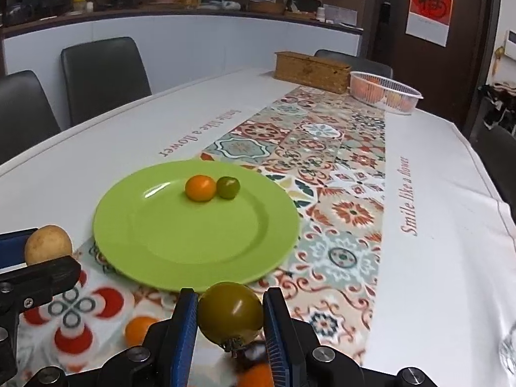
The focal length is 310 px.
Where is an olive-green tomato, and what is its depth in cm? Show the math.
Location: (231, 313)
Opposite edges: (215, 284), (244, 345)
Apparent size = √((244 - 215)² + (345 - 284)²) = 68 px
Physical size ≈ 2.6 cm
Distance = focal length · physical size / apparent size = 310 · 2.6 / 68 = 11.9 cm
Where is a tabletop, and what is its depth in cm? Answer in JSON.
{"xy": [453, 270], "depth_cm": 29.3}
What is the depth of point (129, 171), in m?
0.42
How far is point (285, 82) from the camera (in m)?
0.95
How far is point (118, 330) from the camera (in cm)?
22.0
